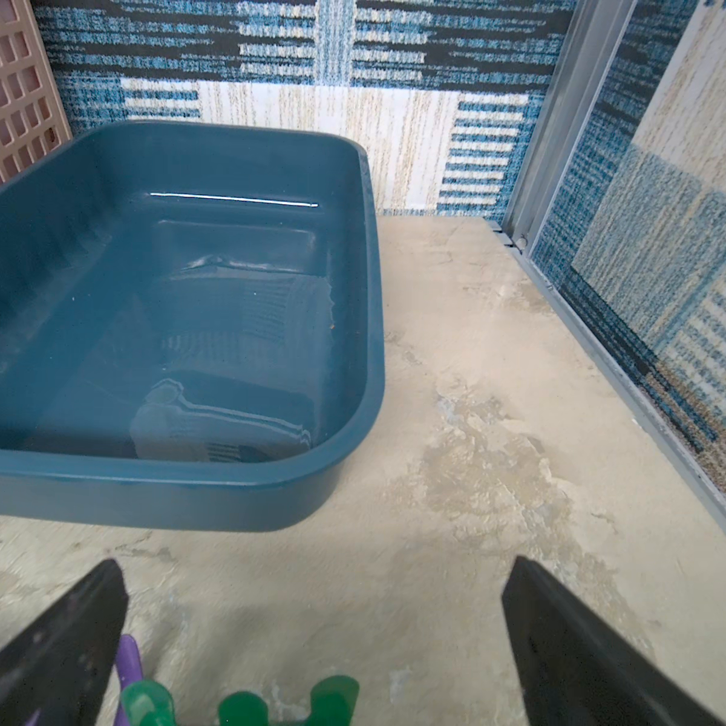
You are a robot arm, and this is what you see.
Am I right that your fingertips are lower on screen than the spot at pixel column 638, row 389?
yes
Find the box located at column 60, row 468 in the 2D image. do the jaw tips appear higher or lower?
lower
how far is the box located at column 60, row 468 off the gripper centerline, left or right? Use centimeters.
8.6 cm left
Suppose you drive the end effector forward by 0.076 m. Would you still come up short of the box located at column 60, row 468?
no
